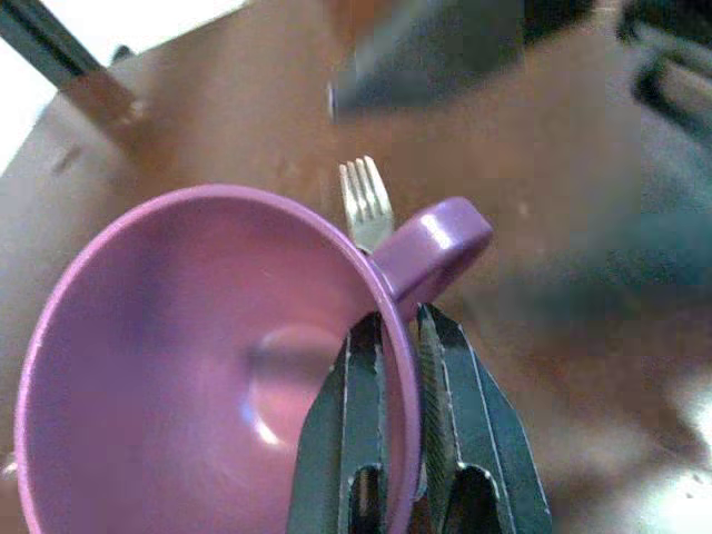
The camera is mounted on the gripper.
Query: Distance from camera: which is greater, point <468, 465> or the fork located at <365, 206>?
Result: The fork located at <365, 206>.
